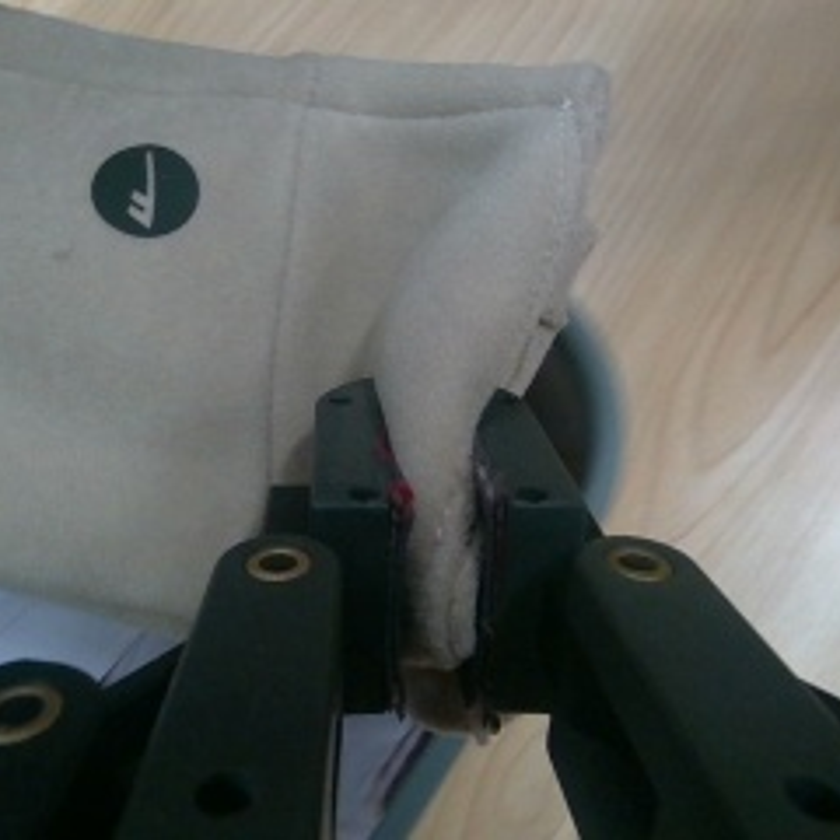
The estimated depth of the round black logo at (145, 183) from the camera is 5.6 in.
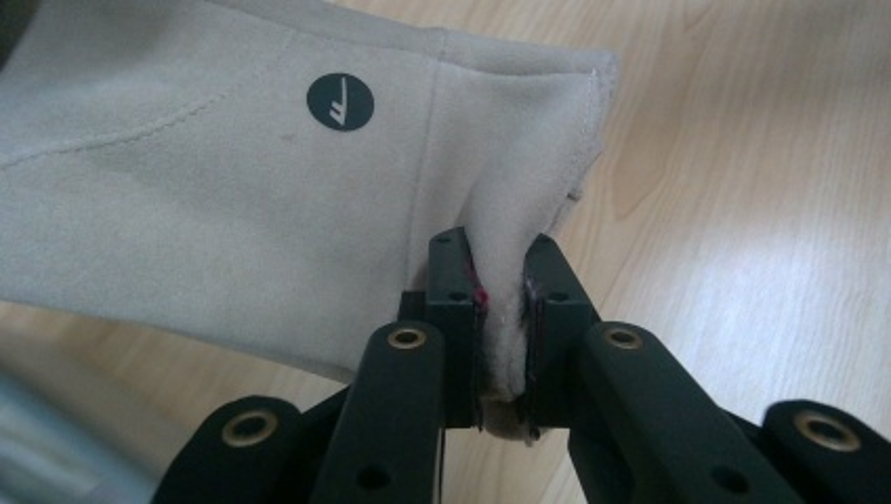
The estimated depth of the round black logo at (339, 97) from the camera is 6.0 in.
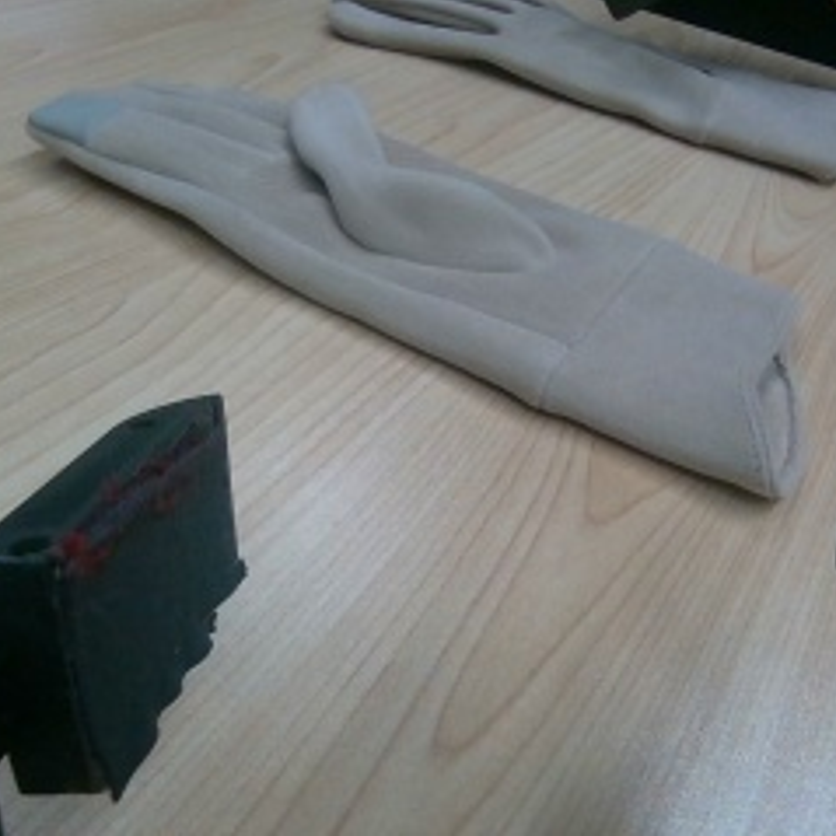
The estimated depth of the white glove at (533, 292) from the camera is 8.3 in.
